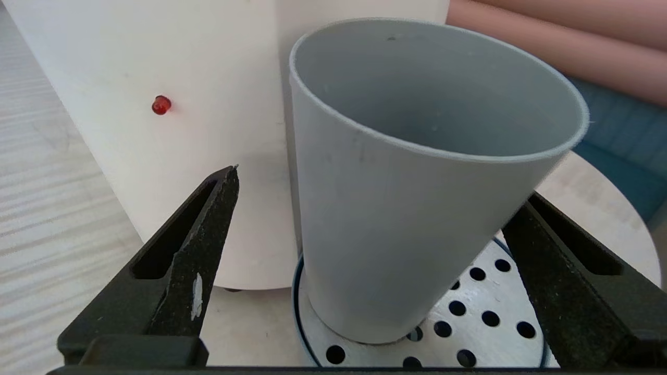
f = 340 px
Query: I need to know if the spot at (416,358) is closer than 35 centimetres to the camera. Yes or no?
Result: yes
